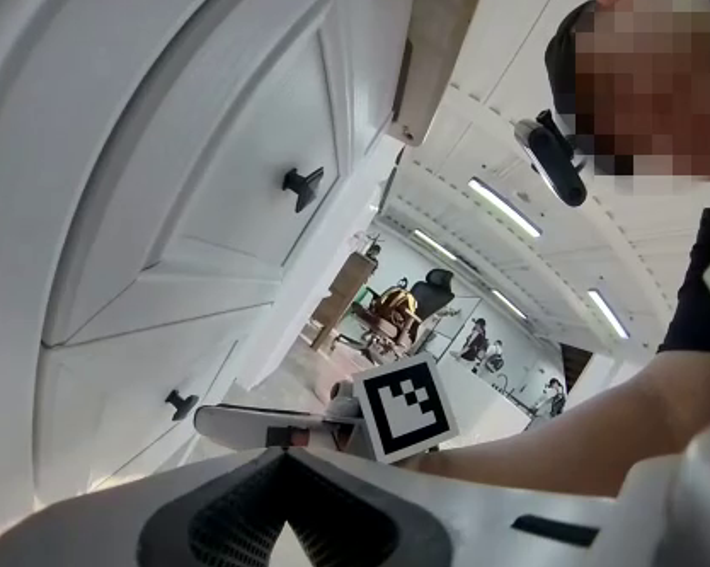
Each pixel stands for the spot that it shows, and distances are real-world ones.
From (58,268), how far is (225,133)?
3.09 inches

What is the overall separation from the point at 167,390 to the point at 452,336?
5469mm

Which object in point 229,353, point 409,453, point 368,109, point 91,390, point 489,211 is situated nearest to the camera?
point 91,390

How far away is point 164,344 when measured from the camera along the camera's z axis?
0.12 m

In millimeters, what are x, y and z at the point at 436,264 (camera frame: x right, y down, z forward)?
(1842, -436, 5990)

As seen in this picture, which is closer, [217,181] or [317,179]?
[217,181]

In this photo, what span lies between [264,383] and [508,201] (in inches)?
151.61

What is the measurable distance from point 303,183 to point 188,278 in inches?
4.09

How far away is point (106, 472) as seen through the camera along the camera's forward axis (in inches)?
3.96

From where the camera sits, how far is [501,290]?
6.15 m

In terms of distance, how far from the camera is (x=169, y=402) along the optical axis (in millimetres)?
168

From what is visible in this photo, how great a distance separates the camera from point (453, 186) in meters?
4.54

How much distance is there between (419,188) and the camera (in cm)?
524.3

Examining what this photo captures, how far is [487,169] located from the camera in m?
3.55

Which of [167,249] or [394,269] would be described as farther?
[394,269]

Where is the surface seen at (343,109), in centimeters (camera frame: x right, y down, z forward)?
(-0.3, -12.9, 18.0)

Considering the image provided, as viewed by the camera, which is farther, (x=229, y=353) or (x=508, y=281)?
(x=508, y=281)

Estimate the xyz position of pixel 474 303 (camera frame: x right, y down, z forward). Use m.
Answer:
(2.449, 0.368, 5.319)

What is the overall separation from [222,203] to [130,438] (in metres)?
0.19

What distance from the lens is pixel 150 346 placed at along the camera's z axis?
0.353 feet

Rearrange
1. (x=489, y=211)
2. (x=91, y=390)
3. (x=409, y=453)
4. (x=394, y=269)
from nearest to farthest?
(x=91, y=390)
(x=409, y=453)
(x=489, y=211)
(x=394, y=269)

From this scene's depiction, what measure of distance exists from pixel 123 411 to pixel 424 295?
8.684 feet

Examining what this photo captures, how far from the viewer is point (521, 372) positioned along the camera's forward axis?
17.652 ft
